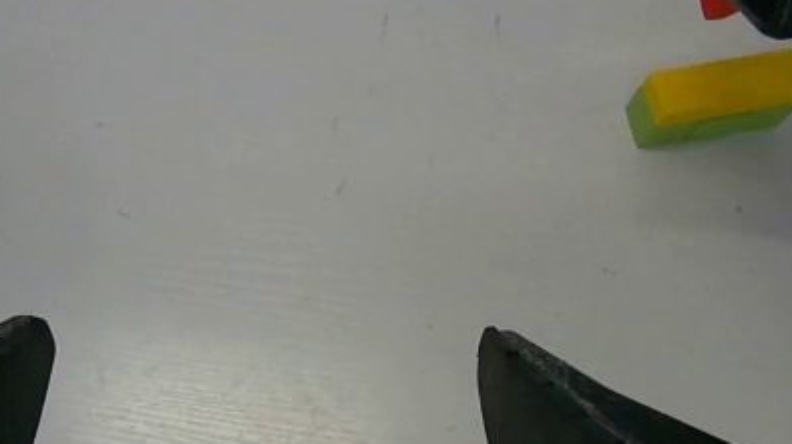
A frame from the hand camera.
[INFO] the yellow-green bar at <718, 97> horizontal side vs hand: right
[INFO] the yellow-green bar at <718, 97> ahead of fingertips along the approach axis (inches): 8.8
